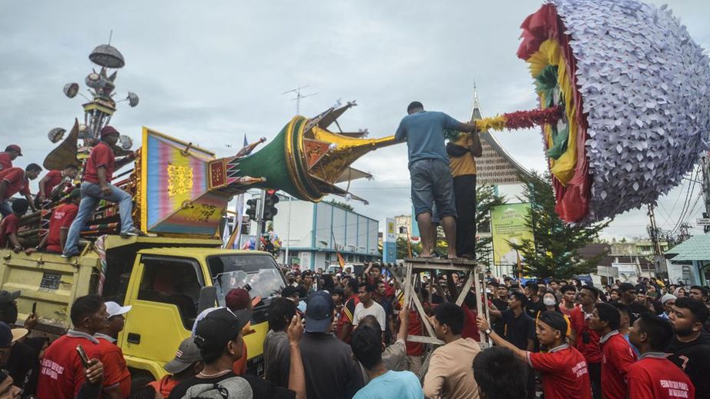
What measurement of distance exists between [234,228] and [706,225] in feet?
51.7

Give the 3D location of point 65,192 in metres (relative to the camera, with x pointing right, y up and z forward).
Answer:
(-5.12, 0.12, 6.94)

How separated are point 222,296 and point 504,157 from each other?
2808 cm

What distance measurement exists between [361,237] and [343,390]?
43914 millimetres

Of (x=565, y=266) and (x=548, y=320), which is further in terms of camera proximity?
(x=565, y=266)

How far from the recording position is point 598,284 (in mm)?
29868

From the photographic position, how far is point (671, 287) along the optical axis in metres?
11.9

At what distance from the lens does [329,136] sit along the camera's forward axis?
622 cm

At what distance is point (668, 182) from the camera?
2.87m

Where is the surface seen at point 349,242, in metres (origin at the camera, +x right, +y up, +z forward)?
(-0.65, -4.86, 43.81)

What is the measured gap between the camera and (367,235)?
48.4 m

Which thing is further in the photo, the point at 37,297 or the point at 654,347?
the point at 37,297

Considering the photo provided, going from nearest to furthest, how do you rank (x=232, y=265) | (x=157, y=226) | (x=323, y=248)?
(x=232, y=265), (x=157, y=226), (x=323, y=248)

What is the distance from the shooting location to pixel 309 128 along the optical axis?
6136mm

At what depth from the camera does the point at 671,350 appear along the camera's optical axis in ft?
11.8

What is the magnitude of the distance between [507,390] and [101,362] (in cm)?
259

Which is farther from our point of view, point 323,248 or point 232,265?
point 323,248

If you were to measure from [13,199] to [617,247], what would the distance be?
77.8m

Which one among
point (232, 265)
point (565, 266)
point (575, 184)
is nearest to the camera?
point (575, 184)

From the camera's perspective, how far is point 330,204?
40.5 metres

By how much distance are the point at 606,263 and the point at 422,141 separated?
55.8 metres

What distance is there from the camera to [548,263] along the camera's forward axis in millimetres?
18832

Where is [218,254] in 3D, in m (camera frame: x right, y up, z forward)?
(-1.75, -0.70, 5.00)
